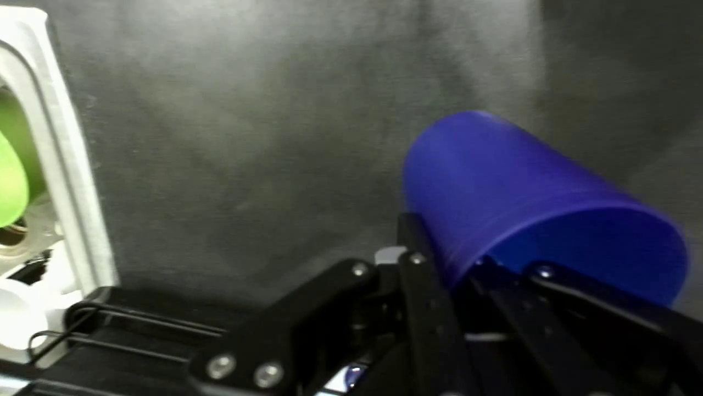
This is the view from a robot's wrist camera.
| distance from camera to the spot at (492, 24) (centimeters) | 24.0 |
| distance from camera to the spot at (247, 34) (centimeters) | 26.0 |
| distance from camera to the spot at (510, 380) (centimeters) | 8.2 |
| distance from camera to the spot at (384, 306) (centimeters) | 12.2 |
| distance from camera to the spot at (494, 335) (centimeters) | 9.7 |
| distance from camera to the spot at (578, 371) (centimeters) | 7.4 |
